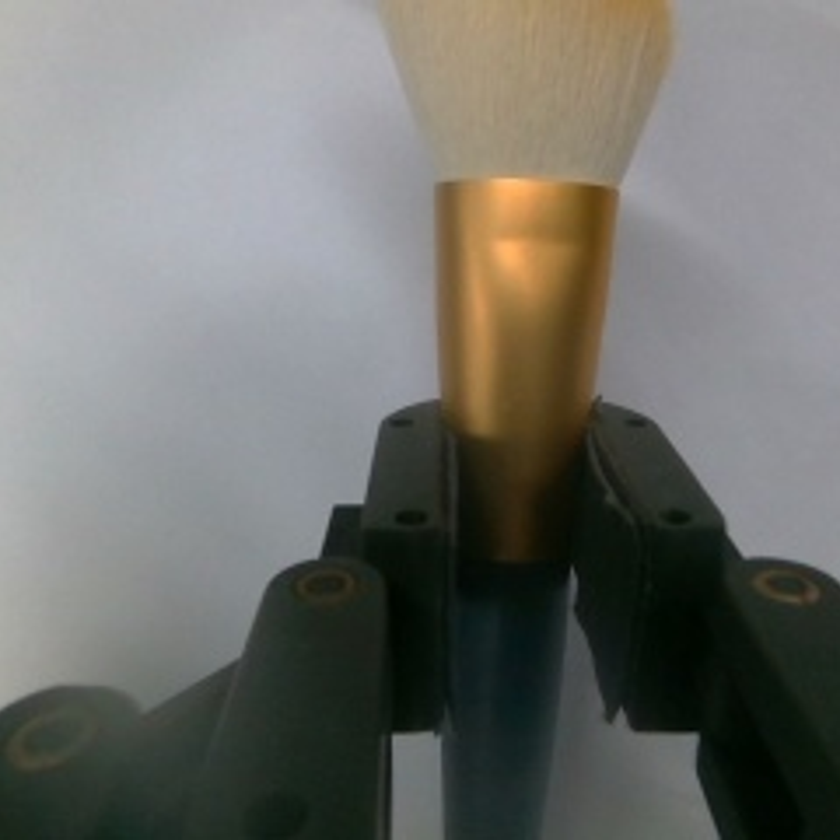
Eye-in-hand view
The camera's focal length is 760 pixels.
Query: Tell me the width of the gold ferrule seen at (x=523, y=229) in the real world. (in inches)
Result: 0.6 inches
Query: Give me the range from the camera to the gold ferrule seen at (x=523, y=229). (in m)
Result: 0.076 meters
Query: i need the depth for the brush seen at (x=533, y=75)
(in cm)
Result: 7.4 centimeters
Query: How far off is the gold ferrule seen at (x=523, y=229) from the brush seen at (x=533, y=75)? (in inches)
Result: 0.6 inches
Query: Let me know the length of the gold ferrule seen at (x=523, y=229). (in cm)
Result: 4.0 centimeters
